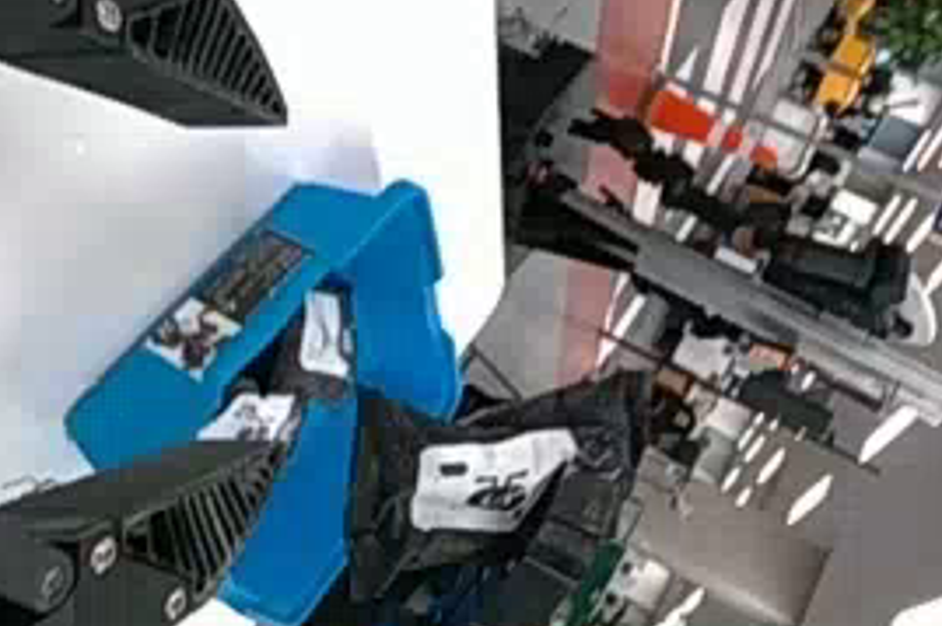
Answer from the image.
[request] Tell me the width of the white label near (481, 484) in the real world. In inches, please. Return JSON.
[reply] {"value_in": 2.0}
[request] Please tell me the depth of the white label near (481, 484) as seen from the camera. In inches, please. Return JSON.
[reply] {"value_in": 12.2}
